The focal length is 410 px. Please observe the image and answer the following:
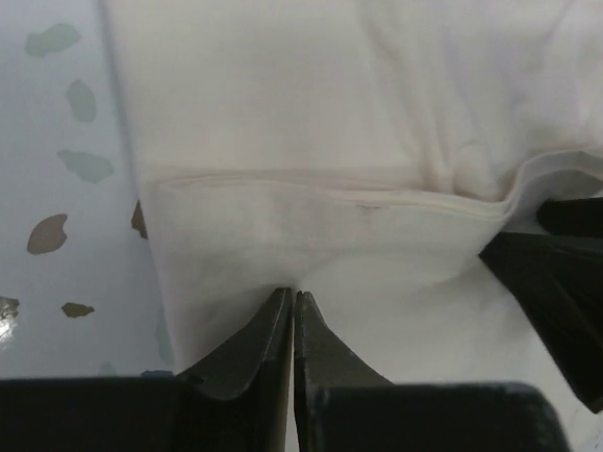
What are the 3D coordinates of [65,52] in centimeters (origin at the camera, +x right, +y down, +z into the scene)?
(-6.6, -4.8, 11.5)

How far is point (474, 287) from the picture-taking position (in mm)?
195

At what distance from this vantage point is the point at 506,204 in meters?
0.178

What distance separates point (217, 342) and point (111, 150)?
7.7 centimetres

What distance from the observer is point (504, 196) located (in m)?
0.180

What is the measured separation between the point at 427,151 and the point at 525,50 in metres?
0.074

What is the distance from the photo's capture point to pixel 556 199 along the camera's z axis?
205 mm

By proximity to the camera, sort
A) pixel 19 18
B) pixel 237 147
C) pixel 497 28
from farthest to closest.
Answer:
1. pixel 497 28
2. pixel 237 147
3. pixel 19 18

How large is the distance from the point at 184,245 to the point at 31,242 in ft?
0.143

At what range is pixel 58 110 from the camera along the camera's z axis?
117 millimetres

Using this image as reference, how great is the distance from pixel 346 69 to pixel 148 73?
0.067 m

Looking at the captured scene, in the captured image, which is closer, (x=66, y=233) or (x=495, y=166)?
(x=66, y=233)

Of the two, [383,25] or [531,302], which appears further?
[531,302]

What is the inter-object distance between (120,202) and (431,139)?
0.385 feet

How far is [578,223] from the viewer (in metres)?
0.195

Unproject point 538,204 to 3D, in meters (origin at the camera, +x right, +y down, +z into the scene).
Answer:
(0.122, -0.011, 0.204)

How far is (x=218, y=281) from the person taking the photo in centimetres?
14.6

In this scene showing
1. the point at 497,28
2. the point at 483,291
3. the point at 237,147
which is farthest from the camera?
the point at 483,291

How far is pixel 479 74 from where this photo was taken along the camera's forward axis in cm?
16.9

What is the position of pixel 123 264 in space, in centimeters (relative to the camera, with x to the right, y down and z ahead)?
(-5.8, 1.2, 13.4)

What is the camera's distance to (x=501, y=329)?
0.212 meters

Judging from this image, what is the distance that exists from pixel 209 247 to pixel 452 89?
0.113 meters

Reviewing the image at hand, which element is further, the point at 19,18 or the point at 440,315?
the point at 440,315
